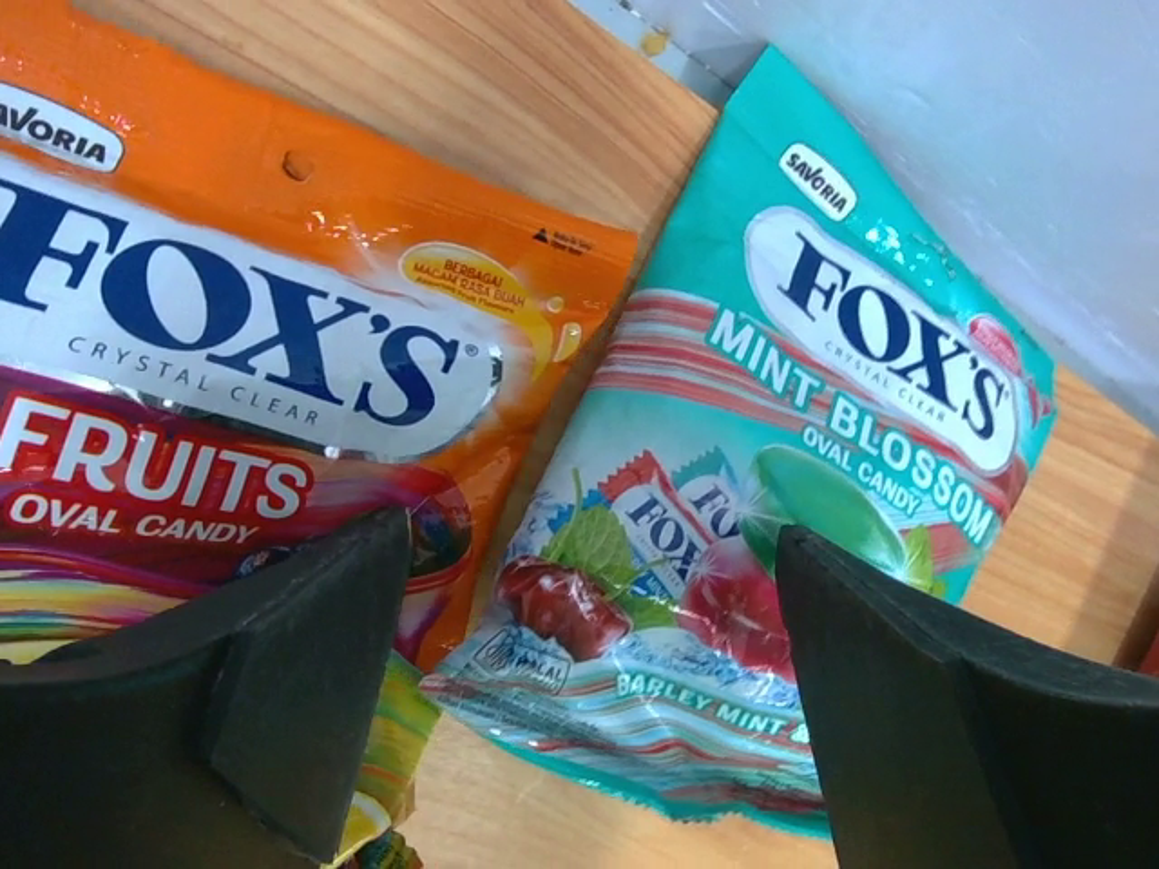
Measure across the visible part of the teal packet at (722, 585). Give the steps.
True size ≈ 16.1 cm
Edge pixels: (614, 791), (917, 216)
Apparent size = √((917 - 614)² + (791 - 216)²) = 650 px
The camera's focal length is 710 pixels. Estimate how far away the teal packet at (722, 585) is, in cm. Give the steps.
Distance from the camera = focal length · true size / apparent size = 710 · 16.1 / 650 = 17.6 cm
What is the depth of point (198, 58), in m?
0.132
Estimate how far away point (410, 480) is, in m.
0.140
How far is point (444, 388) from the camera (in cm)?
14.1
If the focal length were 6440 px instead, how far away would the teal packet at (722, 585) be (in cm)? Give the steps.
Distance from the camera = focal length · true size / apparent size = 6440 · 16.1 / 650 = 159.5 cm
